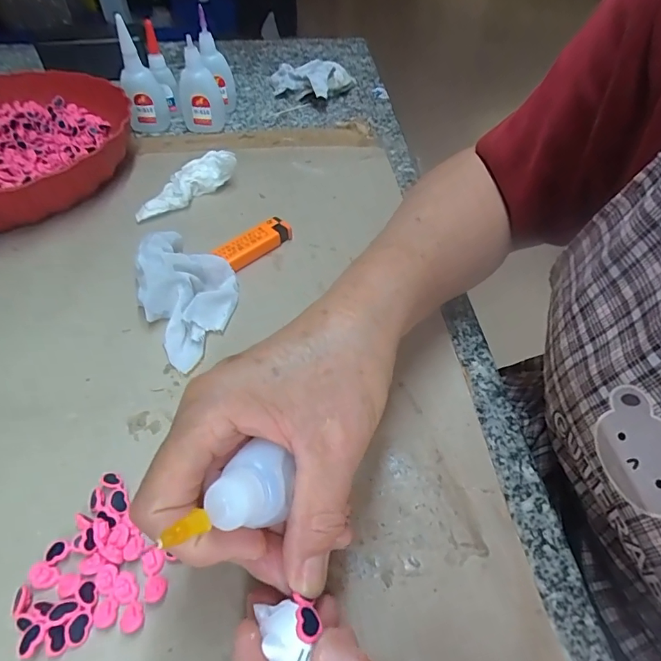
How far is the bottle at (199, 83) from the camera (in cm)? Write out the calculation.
Endpoints: (186, 34), (210, 133)
True span ≈ 10.8 cm
Apparent span = √((210 − 186)² + (133 − 34)²) = 102 px
Focal length ≈ 450 px
Distance from the camera = focal length × true span ÷ apparent span = 450 × 10.8 ÷ 102 = 47.6 cm
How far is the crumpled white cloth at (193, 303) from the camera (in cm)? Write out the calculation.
Endpoints: (178, 233), (178, 371)
True span ≈ 9.4 cm
Apparent span = 371 − 233 = 138 px
Distance from the camera = focal length × true span ÷ apparent span = 450 × 9.4 ÷ 138 = 30.7 cm
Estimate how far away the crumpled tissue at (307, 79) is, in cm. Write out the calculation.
Endpoints: (270, 81), (354, 79)
True span ≈ 10.4 cm
Apparent span = √((354 − 270)² + (81 − 79)²) = 84 px
Distance from the camera = focal length × true span ÷ apparent span = 450 × 10.4 ÷ 84 = 55.7 cm
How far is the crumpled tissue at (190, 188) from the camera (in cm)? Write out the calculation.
Endpoints: (135, 214), (236, 158)
True span ≈ 9.9 cm
Apparent span = √((236 − 135)² + (214 − 158)²) = 115 px
Distance from the camera = focal length × true span ÷ apparent span = 450 × 9.9 ÷ 115 = 38.7 cm
